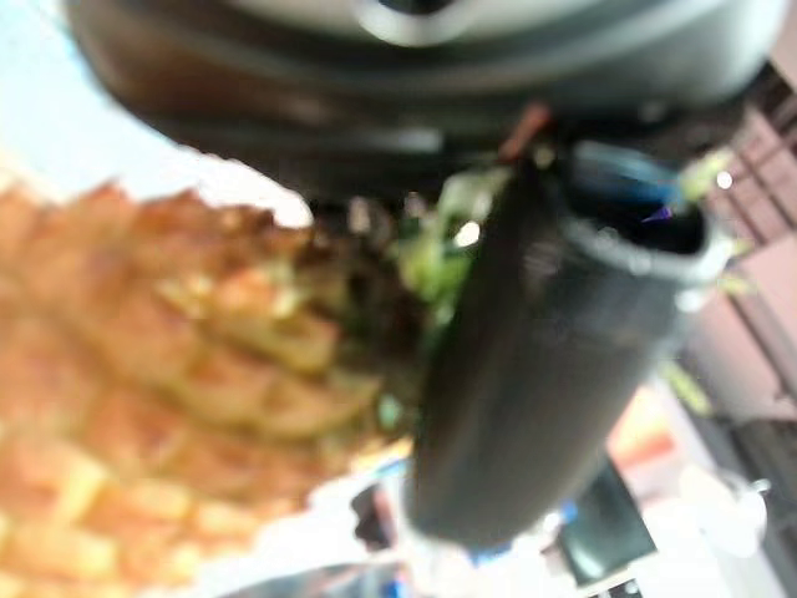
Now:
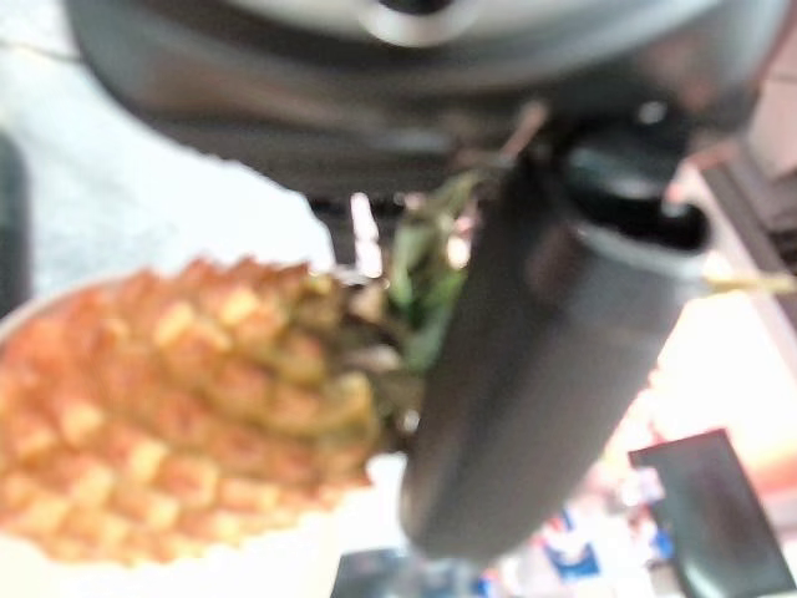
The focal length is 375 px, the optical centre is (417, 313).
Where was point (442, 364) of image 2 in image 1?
on the gripper
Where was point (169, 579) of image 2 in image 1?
out of view
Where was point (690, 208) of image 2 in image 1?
on the gripper
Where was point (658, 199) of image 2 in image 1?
on the gripper
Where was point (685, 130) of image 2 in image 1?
on the gripper
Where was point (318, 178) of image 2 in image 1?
on the gripper
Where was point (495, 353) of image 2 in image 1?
on the gripper
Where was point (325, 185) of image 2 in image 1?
on the gripper
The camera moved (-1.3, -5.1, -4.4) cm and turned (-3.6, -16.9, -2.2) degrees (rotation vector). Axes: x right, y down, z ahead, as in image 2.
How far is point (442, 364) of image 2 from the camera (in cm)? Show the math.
Same point in image 1: it moves with the camera, so can't triangulate
Estimated depth ≈ 8.1 cm
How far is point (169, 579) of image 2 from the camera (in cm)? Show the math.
Same point in image 1: out of view, so can't triangulate
Estimated depth ≈ 15.4 cm
